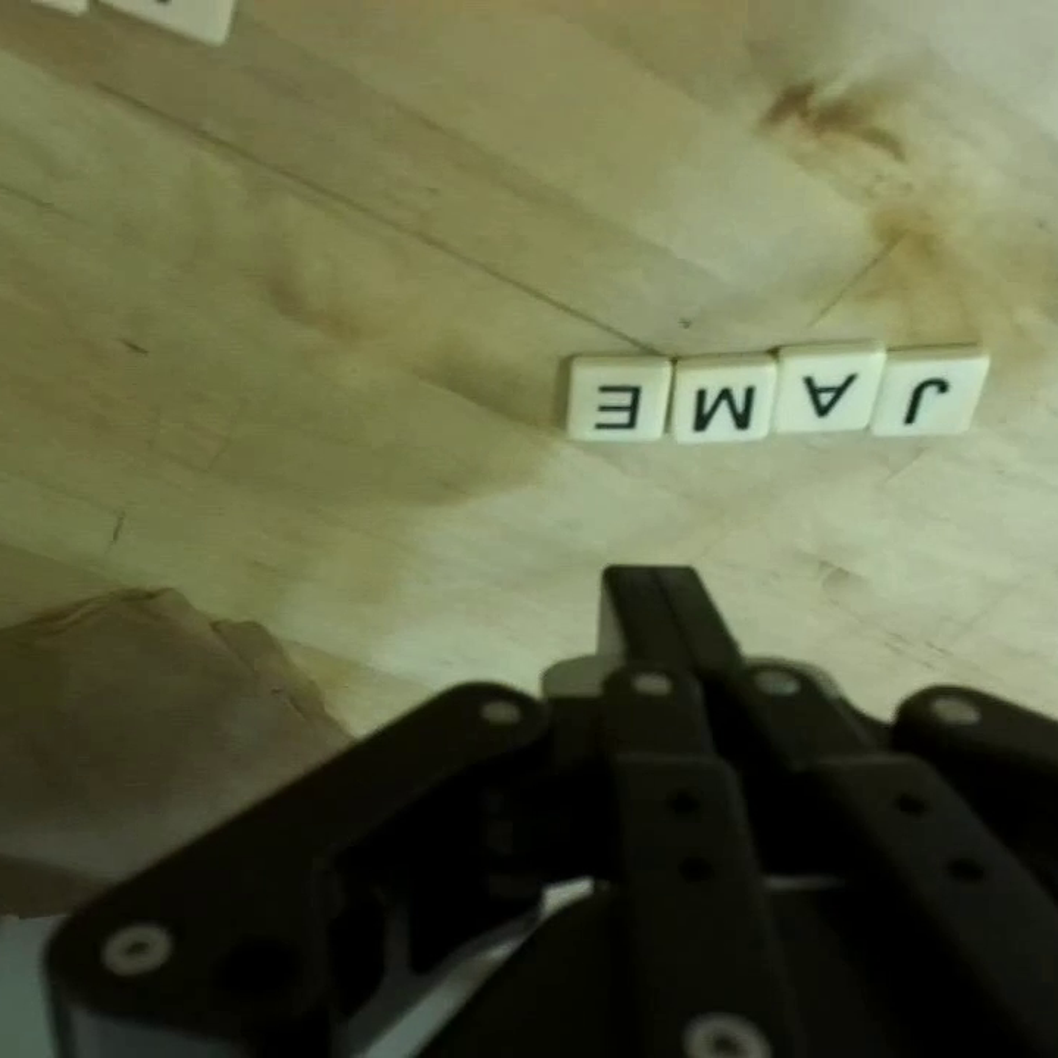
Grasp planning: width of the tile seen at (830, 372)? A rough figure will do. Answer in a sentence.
My estimate is 2 centimetres.

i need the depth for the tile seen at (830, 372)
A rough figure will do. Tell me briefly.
Depth: 20 centimetres.

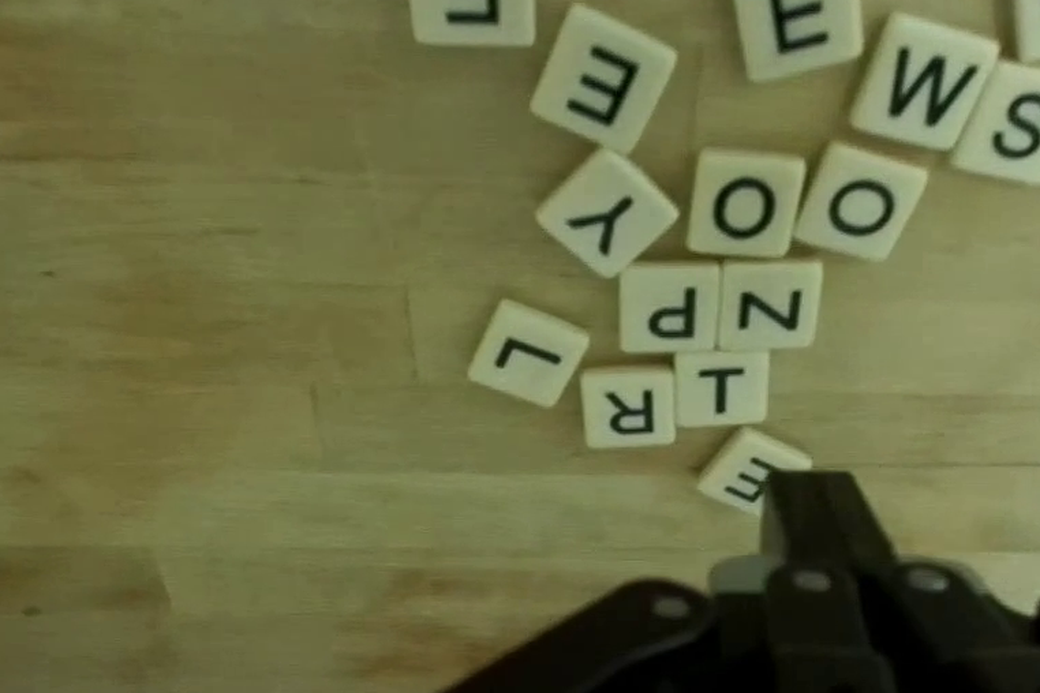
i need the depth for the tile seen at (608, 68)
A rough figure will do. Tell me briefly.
Depth: 16 centimetres.

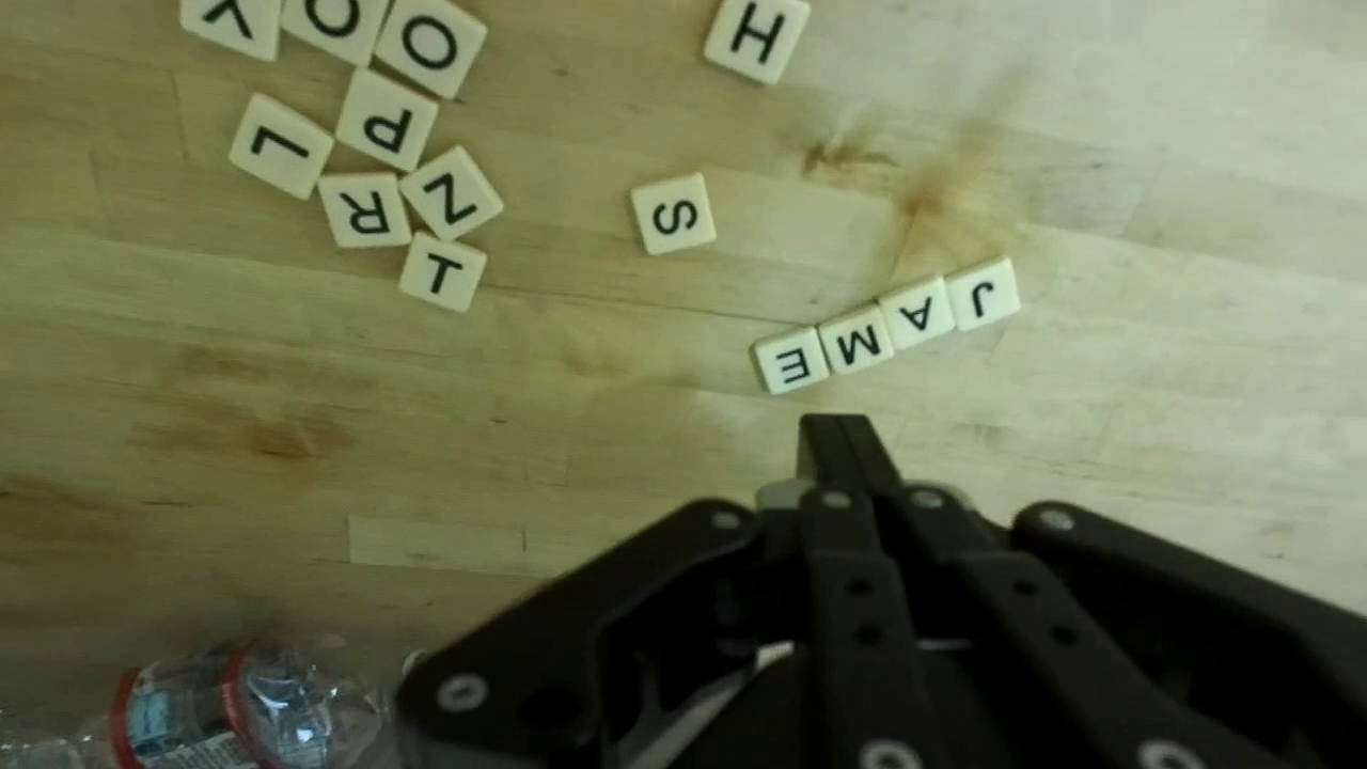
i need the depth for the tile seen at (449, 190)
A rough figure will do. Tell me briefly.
Depth: 19 centimetres.

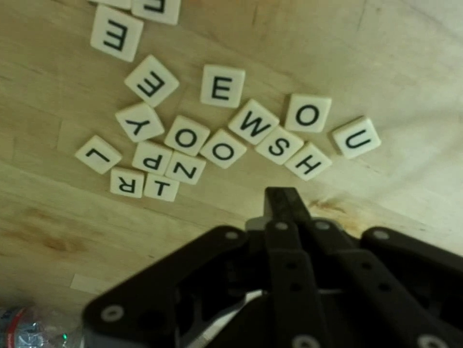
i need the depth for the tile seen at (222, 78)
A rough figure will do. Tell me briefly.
Depth: 16 centimetres.

